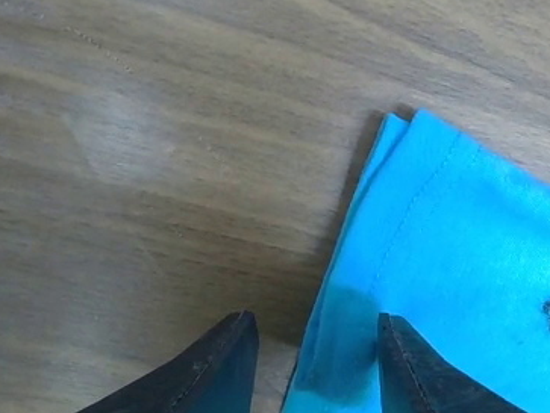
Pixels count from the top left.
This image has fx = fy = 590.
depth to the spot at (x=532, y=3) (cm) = 15
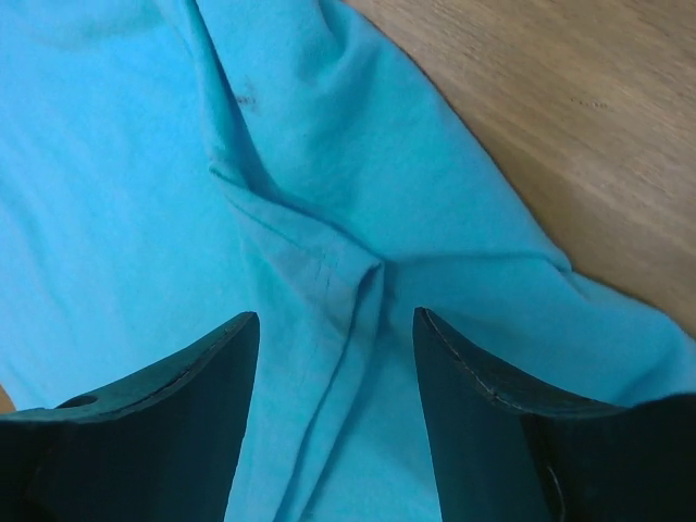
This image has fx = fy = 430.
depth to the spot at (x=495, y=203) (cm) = 14
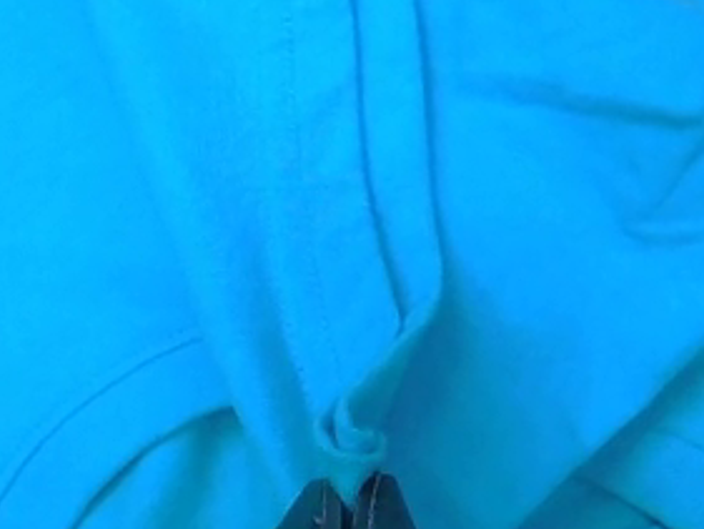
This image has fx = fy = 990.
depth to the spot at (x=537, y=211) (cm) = 19
